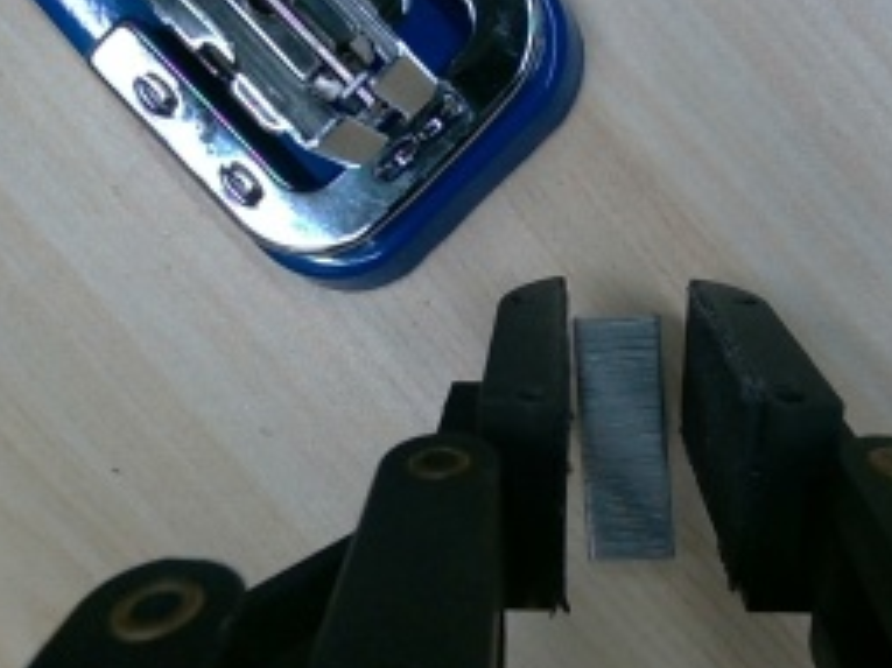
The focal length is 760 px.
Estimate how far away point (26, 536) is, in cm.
12.6
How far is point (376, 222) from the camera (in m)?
0.105
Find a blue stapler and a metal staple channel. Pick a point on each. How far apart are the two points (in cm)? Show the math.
Blue stapler: at (313, 19), depth ~ 10.0 cm
Metal staple channel: at (617, 340), depth ~ 9.3 cm
Offset in the image plane ~ 5.8 cm
Depth offset = 10.0 - 9.3 = 0.7 cm
Total distance = sqrt(offset in the image plane**2 + depth offset**2) = sqrt(5.8**2 + 0.7**2) = 5.8 cm
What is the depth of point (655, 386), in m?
0.094
